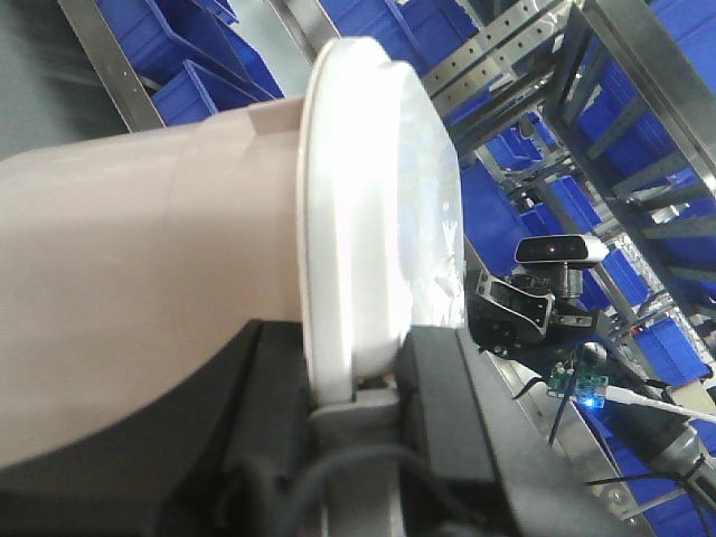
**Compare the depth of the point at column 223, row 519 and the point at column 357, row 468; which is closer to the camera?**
The point at column 223, row 519.

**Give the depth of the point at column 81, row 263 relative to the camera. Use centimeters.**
About 12.5 centimeters.

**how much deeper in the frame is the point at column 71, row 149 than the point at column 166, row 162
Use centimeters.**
About 3.2 centimeters.

